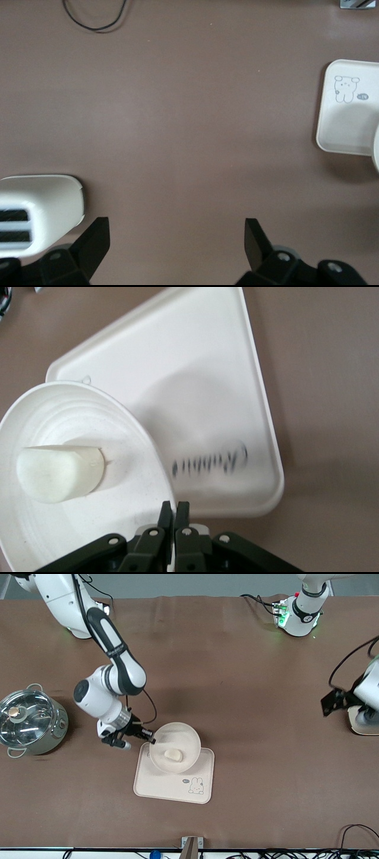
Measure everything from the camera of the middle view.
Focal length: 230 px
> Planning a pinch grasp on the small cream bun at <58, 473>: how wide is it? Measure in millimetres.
42 millimetres.
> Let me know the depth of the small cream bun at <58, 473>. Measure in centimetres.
16.4 centimetres.
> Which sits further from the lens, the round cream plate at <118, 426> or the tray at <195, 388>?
The tray.
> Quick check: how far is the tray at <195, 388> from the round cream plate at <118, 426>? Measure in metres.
0.090 metres.
